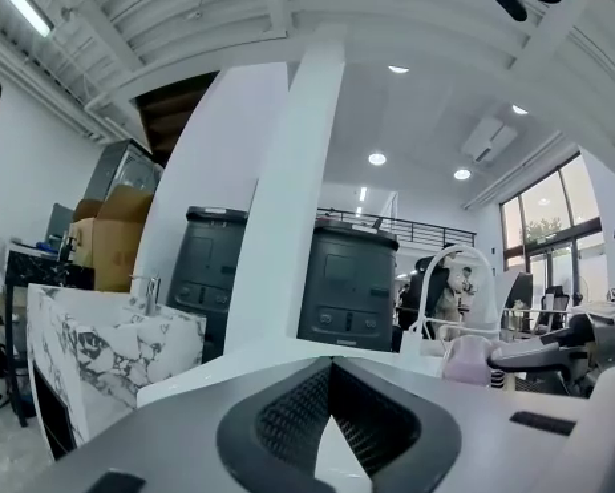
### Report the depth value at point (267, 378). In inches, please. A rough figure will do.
Estimated at 3 in.

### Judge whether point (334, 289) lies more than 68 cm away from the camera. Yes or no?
Yes

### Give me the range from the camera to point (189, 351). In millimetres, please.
Roughly 583 mm.

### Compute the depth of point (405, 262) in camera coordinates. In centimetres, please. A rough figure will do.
That's 552 cm.

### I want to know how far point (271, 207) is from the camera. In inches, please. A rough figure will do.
29 in, roughly.

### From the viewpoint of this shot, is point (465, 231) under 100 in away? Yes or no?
No

